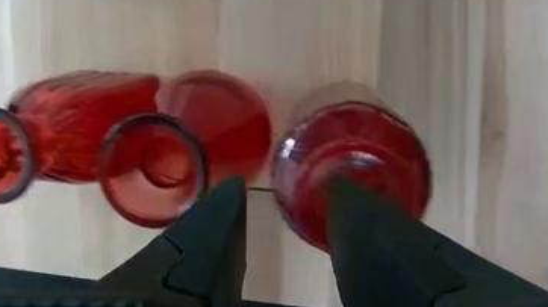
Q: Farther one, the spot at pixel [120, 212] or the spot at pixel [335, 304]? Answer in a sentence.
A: The spot at pixel [335, 304] is deeper.
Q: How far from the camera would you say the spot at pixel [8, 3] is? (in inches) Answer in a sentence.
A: Its depth is about 12.7 inches.
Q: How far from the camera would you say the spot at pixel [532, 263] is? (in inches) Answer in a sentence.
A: The camera is 12.4 inches from the spot at pixel [532, 263].
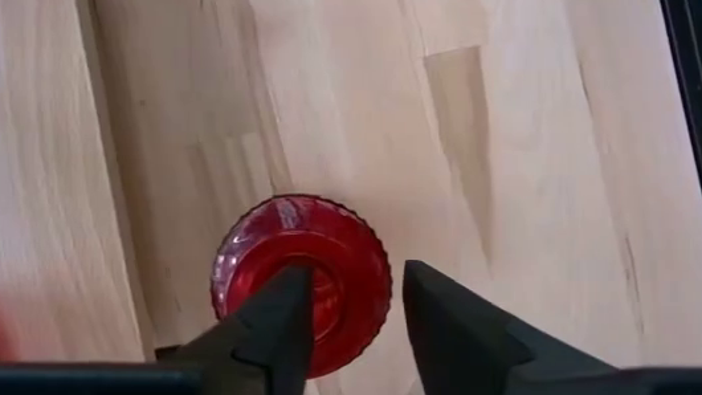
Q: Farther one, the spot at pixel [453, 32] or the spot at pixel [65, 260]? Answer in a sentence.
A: The spot at pixel [453, 32] is deeper.
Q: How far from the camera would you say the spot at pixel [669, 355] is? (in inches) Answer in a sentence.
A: Its depth is about 9.2 inches.
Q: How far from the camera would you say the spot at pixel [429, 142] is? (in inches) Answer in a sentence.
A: The camera is 8.6 inches from the spot at pixel [429, 142].
